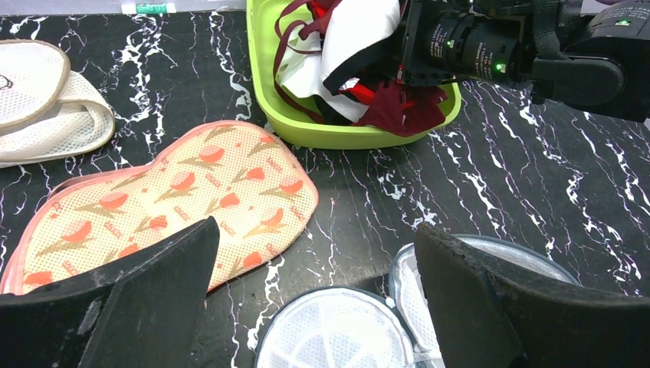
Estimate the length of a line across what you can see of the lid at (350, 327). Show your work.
True span ≈ 12.8 cm
Opposite edges: (269, 327), (402, 327)
Apparent span = 402 - 269 = 133 px
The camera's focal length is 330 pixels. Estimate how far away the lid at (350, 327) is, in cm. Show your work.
Distance from the camera = focal length * true span / apparent span = 330 * 12.8 / 133 = 31.8 cm
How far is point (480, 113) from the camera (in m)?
0.545
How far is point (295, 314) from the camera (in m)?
0.323
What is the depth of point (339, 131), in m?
0.386
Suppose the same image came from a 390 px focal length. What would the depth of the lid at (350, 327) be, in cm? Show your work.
Distance from the camera = focal length * true span / apparent span = 390 * 12.8 / 133 = 37.5 cm
